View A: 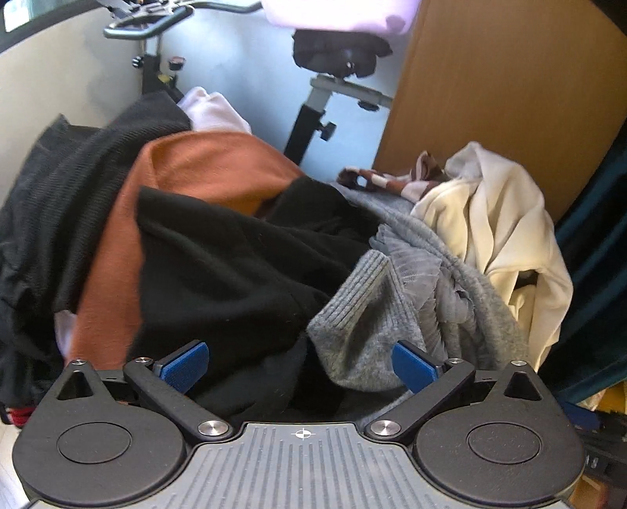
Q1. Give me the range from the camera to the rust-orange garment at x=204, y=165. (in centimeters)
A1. about 23.9 cm

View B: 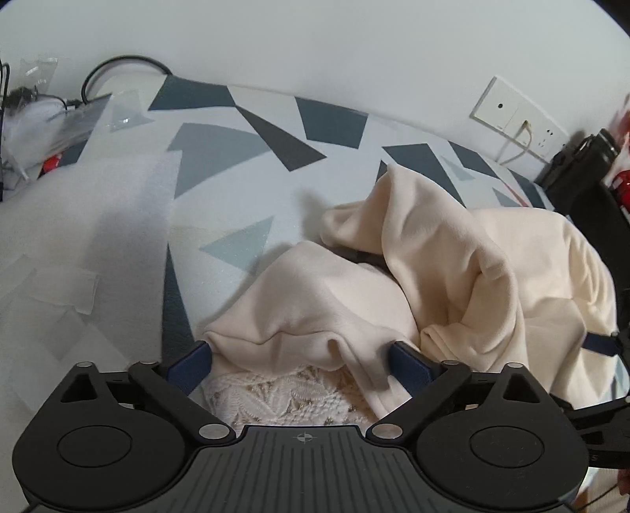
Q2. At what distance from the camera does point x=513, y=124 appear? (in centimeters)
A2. about 39.7 cm

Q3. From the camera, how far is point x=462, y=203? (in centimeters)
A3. about 32.9 cm

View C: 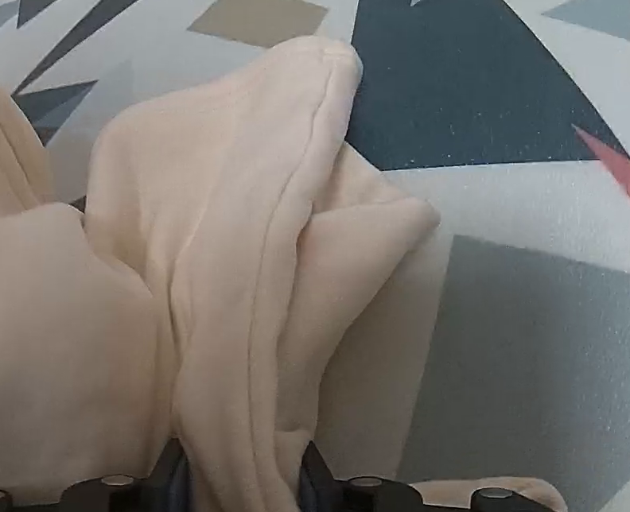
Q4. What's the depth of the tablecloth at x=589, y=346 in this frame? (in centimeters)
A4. about 16.9 cm

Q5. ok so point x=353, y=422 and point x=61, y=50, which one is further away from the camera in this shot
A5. point x=61, y=50

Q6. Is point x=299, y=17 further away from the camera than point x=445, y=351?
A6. yes

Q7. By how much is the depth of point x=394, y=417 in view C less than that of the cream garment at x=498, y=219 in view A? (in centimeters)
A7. 4.4 cm

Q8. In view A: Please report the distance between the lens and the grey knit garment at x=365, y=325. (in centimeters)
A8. about 18.9 cm

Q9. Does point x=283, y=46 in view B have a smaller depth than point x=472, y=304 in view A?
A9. no

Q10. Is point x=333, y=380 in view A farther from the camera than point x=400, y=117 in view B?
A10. no

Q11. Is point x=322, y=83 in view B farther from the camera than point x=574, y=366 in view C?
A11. yes

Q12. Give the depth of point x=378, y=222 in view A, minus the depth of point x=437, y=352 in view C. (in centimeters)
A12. 6.2 cm

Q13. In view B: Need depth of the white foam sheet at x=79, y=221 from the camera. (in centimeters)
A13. about 18.0 cm

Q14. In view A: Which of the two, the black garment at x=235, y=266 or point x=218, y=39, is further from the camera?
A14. point x=218, y=39

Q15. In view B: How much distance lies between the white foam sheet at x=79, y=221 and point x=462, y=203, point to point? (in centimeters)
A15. about 41.2 cm

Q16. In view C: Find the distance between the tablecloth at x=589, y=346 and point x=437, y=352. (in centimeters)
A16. about 4.9 cm

